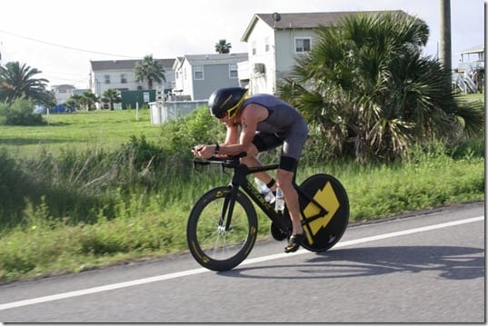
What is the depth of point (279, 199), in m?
5.898
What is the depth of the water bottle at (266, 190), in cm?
598.0
